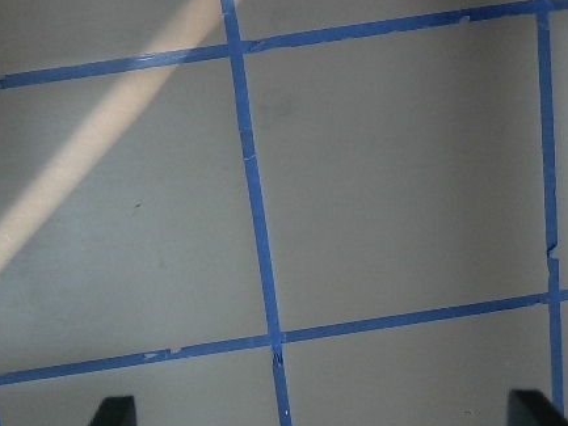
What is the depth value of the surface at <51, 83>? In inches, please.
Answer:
The depth is 17.8 in.
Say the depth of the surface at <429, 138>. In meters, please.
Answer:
Approximately 0.480 m.
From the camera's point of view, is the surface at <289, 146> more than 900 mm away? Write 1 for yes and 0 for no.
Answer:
0
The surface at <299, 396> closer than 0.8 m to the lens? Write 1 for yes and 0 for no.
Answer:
1
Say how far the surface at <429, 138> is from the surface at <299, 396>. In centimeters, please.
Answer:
Roughly 24.3 cm.
